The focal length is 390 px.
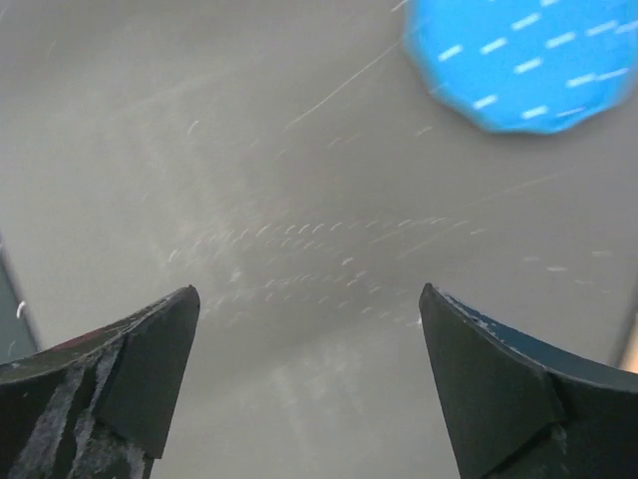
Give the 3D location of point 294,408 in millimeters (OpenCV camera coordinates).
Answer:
(-21, 140, 330)

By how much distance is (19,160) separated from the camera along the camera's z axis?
1.098ft

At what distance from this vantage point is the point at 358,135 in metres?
0.335

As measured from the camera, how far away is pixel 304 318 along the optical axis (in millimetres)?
331

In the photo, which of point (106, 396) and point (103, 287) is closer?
point (106, 396)

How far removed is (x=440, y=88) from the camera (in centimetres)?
32.6

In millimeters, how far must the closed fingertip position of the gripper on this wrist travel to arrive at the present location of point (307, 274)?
183

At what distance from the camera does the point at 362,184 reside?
0.334 meters

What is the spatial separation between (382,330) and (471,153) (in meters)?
0.170

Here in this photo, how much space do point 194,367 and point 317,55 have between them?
28.8 centimetres

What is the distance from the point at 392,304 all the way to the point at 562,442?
26.6cm

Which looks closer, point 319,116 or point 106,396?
point 106,396

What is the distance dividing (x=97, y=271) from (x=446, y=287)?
299mm

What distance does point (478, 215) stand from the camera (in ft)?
1.094

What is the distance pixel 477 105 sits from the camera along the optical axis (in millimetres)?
326

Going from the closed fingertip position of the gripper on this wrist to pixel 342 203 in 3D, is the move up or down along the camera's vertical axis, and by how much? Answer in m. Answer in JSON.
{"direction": "up", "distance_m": 0.054}

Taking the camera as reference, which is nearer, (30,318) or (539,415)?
(539,415)

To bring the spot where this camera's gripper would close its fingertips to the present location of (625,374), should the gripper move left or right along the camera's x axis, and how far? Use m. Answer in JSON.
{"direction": "right", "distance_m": 0.062}

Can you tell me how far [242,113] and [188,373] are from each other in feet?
0.745

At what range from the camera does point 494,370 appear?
0.091 meters

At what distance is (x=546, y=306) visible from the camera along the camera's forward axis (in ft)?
1.088

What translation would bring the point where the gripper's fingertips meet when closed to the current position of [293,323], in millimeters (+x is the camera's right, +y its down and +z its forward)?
(-18, 48, 182)

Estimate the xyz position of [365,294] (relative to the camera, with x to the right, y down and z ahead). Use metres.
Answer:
(0.039, 0.044, 0.332)

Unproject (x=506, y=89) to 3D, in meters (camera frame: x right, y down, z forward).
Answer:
(0.159, -0.130, 0.328)

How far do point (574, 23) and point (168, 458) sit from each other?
506mm
